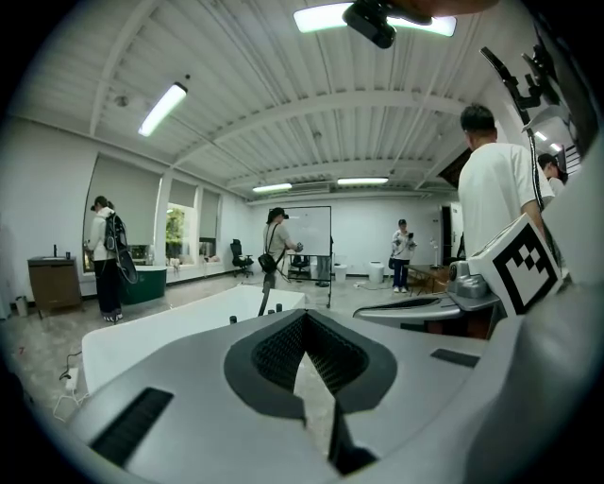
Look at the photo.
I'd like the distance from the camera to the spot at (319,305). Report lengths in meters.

2.270

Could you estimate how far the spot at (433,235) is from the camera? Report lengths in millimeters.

3536

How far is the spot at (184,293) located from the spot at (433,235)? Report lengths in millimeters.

6664

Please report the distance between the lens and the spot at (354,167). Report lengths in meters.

2.830

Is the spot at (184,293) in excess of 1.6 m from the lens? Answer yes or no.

yes

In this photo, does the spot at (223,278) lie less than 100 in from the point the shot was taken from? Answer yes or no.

no

